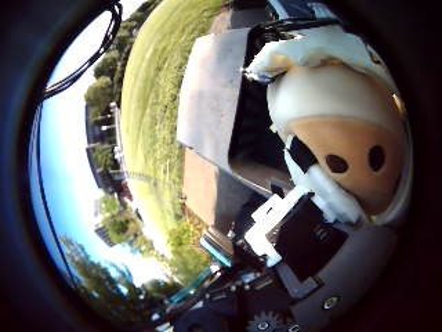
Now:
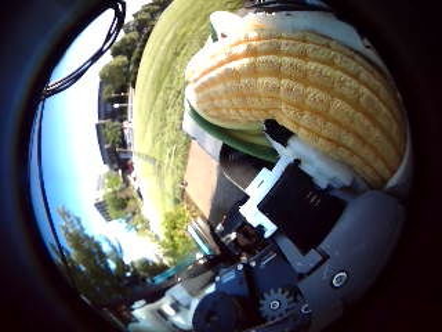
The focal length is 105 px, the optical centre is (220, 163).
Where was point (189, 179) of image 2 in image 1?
[188, 192]
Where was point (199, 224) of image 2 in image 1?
[212, 233]
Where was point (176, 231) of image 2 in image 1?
[183, 247]
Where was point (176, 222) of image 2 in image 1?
[181, 238]
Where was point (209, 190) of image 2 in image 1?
[210, 199]
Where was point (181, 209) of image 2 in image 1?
[184, 224]
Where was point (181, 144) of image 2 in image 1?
[175, 158]
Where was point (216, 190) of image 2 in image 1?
[217, 200]
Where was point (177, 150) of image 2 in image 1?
[171, 164]
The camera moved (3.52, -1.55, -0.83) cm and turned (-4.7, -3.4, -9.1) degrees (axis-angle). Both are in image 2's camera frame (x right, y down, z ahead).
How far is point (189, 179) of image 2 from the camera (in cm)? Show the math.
In image 1: (188, 192)
Lens distortion: small
Corrected for the turn = (188, 192) rotated by (4.7, 3.4, 9.1) degrees = (192, 178)
Disparity in x = 192 − 189 = 3 px, too small to triangulate
Depth ≈ 188.6 cm
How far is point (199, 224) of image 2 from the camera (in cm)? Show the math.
In image 1: (212, 233)
Lens distortion: too large to triangulate
Depth ≈ 36.8 cm
